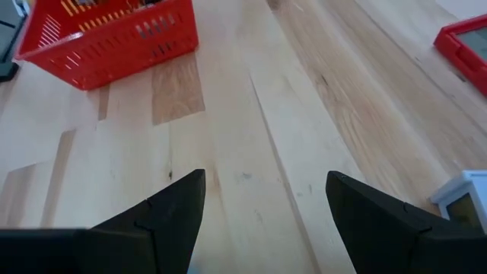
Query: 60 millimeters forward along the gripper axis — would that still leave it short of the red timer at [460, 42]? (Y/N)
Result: Y
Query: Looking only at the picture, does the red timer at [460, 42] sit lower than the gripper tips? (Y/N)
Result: N
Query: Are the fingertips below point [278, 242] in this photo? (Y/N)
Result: N
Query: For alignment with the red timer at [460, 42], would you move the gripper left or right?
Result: right
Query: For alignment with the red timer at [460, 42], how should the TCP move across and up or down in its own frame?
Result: right 139 millimeters and up 59 millimeters
